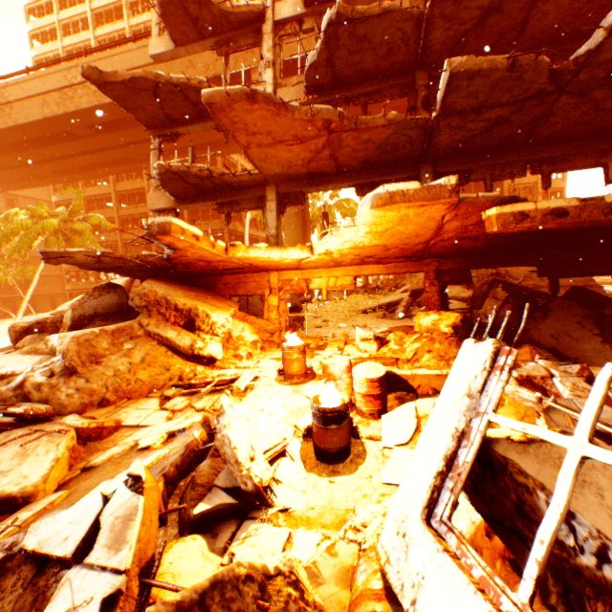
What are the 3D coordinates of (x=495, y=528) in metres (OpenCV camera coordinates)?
(1.32, 1.55, 2.13)

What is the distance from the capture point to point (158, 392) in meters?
7.13

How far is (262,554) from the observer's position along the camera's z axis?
2.80m

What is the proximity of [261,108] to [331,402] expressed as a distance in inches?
252

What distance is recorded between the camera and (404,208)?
4.96m

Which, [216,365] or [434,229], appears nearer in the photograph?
[434,229]

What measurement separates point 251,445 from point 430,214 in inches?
180

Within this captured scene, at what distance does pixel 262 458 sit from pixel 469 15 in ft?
36.3

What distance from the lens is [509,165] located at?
29.3 feet

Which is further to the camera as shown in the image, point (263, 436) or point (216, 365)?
point (216, 365)

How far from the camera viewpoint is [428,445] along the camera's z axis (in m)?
2.23

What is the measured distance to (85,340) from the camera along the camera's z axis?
6961mm

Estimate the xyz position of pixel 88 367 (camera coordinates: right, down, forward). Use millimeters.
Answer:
(-4760, 1350, 6695)

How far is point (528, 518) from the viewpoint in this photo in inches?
76.0

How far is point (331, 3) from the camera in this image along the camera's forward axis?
10352 mm

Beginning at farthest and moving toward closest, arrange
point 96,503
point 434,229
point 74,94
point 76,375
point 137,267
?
point 74,94
point 137,267
point 76,375
point 434,229
point 96,503

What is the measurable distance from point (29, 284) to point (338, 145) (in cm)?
6014

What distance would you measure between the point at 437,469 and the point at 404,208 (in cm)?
402

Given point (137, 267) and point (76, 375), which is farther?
point (137, 267)

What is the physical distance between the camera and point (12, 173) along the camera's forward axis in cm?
3259

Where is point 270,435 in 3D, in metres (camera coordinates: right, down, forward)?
(-0.47, 1.70, 4.02)

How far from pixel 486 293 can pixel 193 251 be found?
1011cm

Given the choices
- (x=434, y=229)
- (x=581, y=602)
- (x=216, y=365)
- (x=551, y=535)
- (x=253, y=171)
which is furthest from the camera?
(x=253, y=171)
